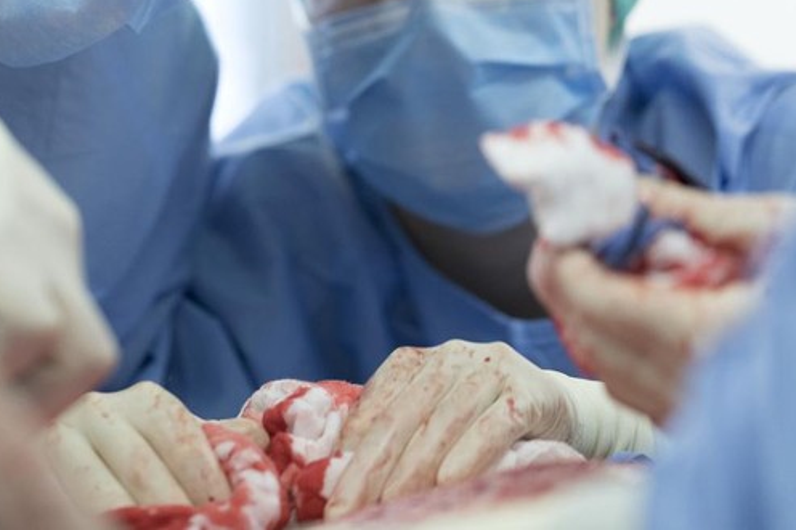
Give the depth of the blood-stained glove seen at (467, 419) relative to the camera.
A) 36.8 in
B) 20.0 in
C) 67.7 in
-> A)
